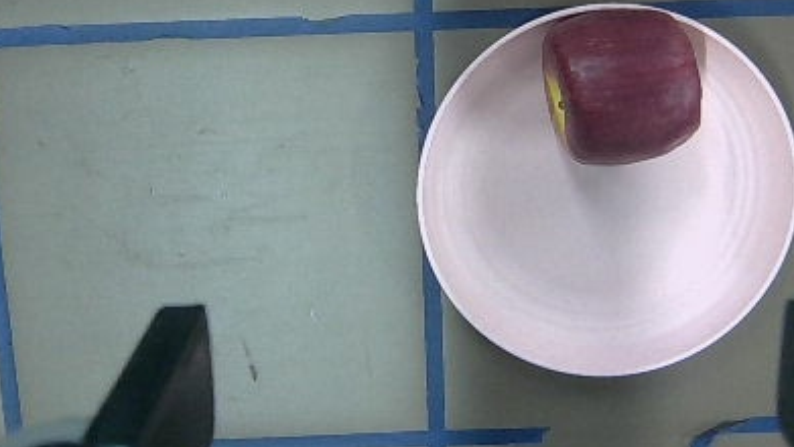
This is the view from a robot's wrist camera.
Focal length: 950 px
Q1. Is nudging the apple to the left in the camera frame the way to close the gap between it and the gripper?
A1. Yes

Q2. Trimming one side off the image so that the plate at (585, 269) stays in, which side goes, the right or left?
A2. Left

Q3. With the camera held level facing north, which way from centre lies the plate at (585, 269), east or west?
A3. East

Q4. To reach the apple from the image centre, should the gripper move towards or away from the image's right edge?
A4. Towards

